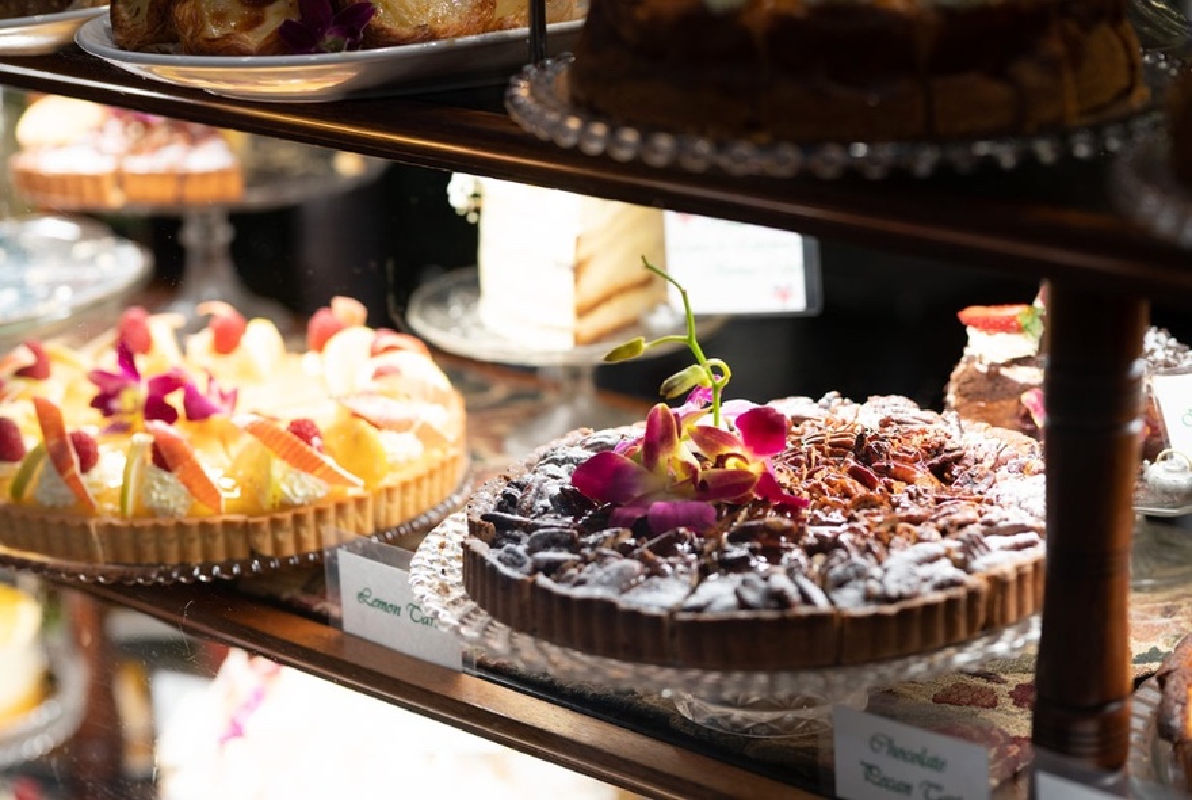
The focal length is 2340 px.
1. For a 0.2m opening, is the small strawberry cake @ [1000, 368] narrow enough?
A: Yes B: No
A: Yes
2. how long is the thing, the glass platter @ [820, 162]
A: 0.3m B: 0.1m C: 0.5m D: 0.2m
A: 0.3m
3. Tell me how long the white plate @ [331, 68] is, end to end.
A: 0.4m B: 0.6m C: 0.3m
C: 0.3m
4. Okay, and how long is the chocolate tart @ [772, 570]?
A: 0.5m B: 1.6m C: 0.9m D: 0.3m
D: 0.3m
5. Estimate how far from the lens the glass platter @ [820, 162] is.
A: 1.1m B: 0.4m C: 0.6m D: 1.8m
A: 1.1m
